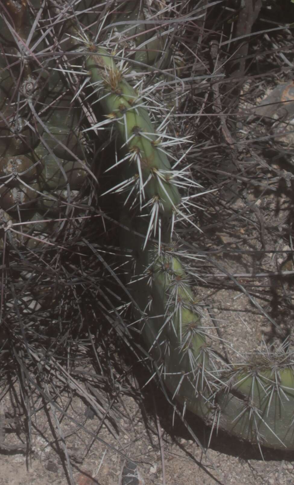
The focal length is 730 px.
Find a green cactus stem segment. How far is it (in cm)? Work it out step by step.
Pixel: (132, 129)
Edge pixels: (93, 47), (171, 213)
Span in the image = sqrt((171 - 93)**2 + (213 - 47)**2) = 183 px
True span ~ 16.0 cm
Depth = focal length * true span / span in the image = 730 * 16.0 / 183 = 63.8 cm
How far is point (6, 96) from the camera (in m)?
0.702
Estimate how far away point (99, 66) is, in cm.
64.1
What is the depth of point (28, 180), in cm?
74.0
